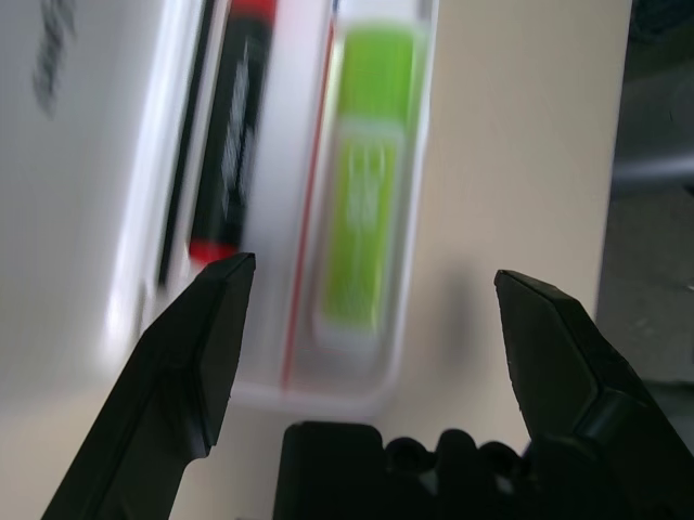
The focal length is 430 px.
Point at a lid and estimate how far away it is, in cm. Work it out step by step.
Pixel: (376, 81)
Edge pixels: (343, 69), (412, 75)
Apparent span = √((412 - 343)² + (75 - 69)²) = 69 px
True span ≈ 2.4 cm
Depth = focal length · true span / apparent span = 430 · 2.4 / 69 = 15.0 cm
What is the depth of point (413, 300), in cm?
14.7
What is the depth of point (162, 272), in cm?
14.2
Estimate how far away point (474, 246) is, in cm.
14.9
